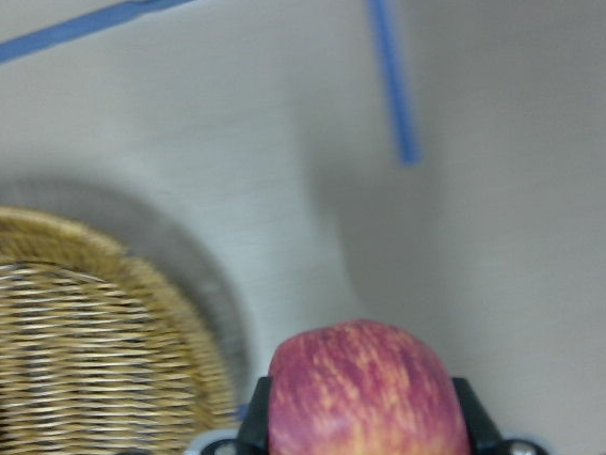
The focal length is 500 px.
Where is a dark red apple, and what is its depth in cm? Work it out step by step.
Position in the image: (366, 423)
Endpoints: (269, 410), (460, 410)
Span in pixels = 460 - 269 = 191 px
True span ≈ 4.7 cm
Distance from the camera = focal length · true span / span in pixels = 500 · 4.7 / 191 = 12.3 cm
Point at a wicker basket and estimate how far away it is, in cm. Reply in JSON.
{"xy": [95, 362], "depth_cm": 30.4}
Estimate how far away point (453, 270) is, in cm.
29.2
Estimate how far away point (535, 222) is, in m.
0.284
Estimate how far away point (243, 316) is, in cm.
30.1
